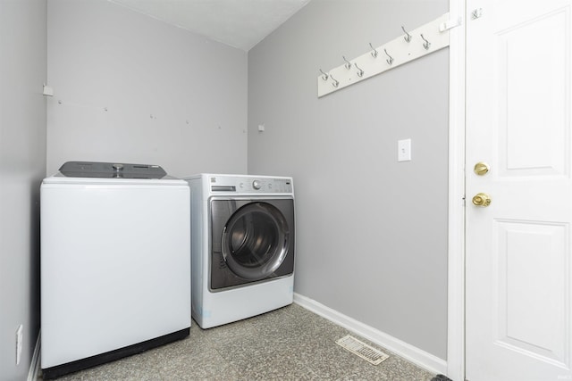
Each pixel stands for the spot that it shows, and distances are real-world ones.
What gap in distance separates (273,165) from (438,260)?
5.04 ft

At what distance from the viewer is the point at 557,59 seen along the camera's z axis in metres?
1.10

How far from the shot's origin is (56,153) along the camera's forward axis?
200 centimetres

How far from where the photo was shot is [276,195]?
6.81 ft

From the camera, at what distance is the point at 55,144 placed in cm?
200

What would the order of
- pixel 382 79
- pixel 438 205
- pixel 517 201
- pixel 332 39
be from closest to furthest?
pixel 517 201 < pixel 438 205 < pixel 382 79 < pixel 332 39

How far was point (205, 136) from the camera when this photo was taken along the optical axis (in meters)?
2.66

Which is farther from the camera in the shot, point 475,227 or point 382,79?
point 382,79

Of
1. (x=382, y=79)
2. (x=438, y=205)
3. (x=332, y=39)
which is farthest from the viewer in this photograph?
(x=332, y=39)

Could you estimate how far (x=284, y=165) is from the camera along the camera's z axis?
2.42 meters

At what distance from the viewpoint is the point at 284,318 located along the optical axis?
2.03 metres

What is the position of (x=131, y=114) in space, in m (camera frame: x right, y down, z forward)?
(-1.23, -0.61, 2.28)

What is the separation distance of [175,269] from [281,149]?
4.21 ft

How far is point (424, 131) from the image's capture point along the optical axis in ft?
4.88

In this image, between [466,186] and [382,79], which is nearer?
[466,186]

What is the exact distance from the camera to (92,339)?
1427 millimetres

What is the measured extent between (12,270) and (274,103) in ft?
6.73

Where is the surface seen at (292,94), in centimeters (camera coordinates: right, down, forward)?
(6, -79, 236)

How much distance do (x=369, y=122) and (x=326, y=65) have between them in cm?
60

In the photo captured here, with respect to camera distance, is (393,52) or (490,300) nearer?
(490,300)

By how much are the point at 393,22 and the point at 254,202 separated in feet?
4.50

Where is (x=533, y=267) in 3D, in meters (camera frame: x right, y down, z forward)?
(1.01, 0.31, 1.17)

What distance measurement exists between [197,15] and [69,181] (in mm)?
1721
